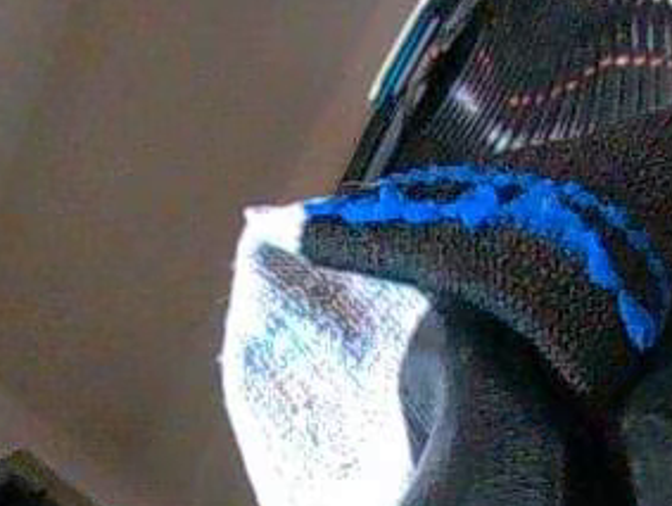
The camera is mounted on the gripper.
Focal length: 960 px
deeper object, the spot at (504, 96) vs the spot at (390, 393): the spot at (504, 96)
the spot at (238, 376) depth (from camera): 11 centimeters
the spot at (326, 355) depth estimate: 11 centimeters
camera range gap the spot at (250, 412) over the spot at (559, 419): 5 centimeters
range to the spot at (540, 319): 7 centimeters
